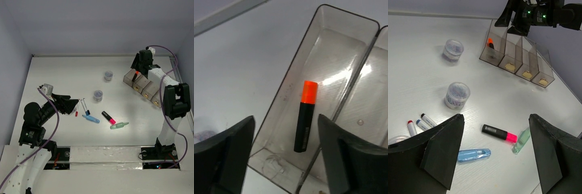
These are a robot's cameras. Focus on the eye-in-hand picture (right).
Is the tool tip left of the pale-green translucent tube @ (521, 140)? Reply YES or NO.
YES
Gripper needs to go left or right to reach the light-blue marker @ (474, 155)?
Left, I think.
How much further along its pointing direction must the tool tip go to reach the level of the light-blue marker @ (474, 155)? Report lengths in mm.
Approximately 57 millimetres.
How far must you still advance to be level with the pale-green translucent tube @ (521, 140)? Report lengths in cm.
12.5 centimetres along the approach axis.
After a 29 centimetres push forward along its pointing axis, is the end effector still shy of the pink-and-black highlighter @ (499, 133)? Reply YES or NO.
NO
